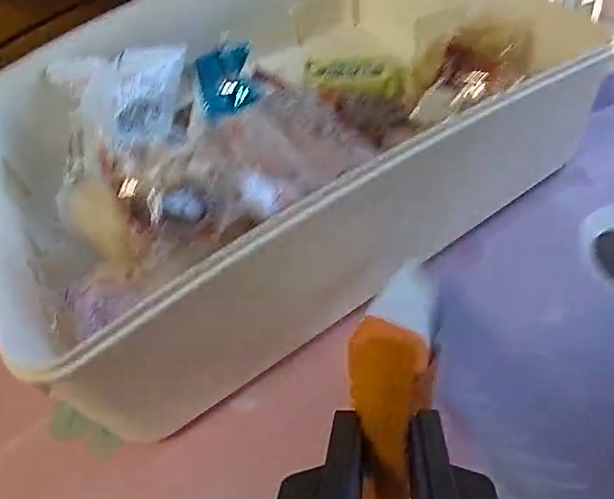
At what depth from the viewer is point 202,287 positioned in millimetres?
170

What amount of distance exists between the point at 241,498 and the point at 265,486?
11 millimetres

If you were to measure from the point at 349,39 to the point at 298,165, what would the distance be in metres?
0.21

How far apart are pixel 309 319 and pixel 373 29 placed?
0.29 meters

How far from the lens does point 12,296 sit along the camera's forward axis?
0.20 meters

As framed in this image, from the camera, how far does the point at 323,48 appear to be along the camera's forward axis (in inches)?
16.35

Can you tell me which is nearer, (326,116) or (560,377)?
(560,377)

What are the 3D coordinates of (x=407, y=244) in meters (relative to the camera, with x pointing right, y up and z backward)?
(0.044, 0.002, -0.238)

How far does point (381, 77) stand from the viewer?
344mm

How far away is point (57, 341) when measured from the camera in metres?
0.21

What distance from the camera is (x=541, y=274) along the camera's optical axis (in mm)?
253

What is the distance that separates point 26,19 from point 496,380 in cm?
102.3

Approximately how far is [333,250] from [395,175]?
3.6 cm

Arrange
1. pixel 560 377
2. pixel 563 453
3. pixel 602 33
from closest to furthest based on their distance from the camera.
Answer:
pixel 563 453 < pixel 560 377 < pixel 602 33

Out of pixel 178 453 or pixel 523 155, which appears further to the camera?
pixel 523 155

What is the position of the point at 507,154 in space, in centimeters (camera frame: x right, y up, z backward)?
(9.1, 4.5, -23.8)

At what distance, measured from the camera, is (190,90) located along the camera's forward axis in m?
0.33

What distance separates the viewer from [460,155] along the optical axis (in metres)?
0.21

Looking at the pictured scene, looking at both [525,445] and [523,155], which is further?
[523,155]

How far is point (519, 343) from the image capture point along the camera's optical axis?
0.756 ft

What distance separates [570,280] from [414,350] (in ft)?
0.59

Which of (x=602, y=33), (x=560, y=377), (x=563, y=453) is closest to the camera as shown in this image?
(x=563, y=453)

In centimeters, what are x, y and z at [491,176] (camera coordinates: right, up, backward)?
(8.5, 3.5, -24.4)
